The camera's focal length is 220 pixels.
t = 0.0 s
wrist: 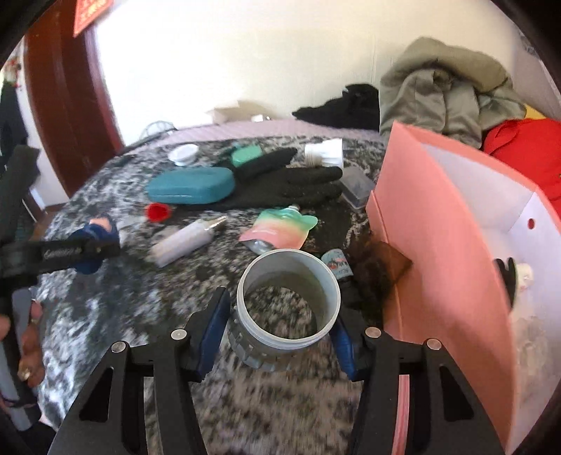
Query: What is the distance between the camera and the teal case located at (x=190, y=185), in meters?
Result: 0.280m.
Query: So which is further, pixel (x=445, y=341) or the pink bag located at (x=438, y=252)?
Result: The pink bag located at (x=438, y=252).
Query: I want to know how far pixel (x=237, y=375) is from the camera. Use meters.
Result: 0.150m.
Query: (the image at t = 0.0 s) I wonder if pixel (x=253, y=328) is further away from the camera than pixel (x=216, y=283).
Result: No.
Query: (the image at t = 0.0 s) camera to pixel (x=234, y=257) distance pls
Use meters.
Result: 0.233m.
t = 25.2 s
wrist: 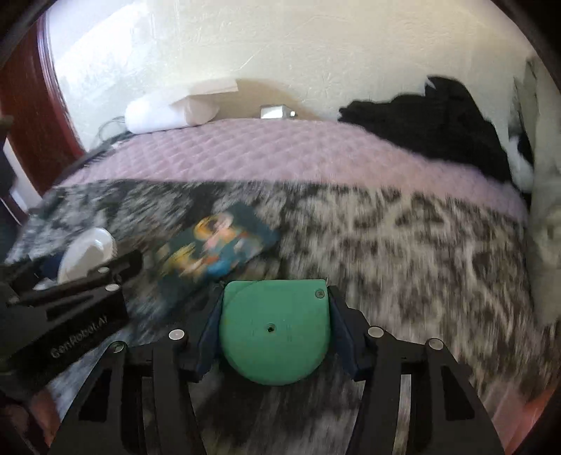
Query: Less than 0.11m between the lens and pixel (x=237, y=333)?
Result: Yes.
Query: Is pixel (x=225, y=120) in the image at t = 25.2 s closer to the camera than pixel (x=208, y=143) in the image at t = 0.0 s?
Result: Yes.
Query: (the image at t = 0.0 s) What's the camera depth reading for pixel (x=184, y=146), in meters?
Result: 0.407m.
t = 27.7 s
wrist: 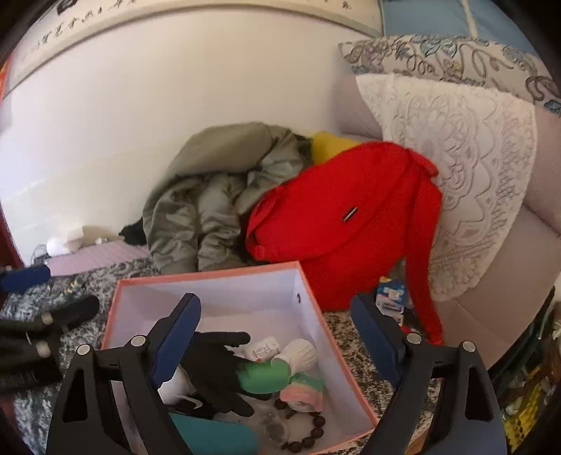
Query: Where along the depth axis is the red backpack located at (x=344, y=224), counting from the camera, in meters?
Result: 0.430m.
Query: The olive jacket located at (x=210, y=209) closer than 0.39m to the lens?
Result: No.
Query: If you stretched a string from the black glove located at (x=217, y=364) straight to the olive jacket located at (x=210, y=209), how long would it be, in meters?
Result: 0.345m.
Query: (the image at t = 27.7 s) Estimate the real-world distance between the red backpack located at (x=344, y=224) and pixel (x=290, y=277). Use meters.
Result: 0.155m.
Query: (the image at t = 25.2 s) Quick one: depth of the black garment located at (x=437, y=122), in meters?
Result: 0.233m.
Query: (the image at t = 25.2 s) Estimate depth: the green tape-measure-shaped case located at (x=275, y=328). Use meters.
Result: 0.088m.
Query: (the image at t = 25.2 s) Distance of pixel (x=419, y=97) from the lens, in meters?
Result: 0.252m.
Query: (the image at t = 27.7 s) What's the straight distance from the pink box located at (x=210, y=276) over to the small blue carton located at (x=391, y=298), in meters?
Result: 0.390m.
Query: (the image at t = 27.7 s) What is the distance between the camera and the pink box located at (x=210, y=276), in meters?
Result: 0.363m.
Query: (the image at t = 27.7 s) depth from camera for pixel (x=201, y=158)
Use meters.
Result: 0.457m.
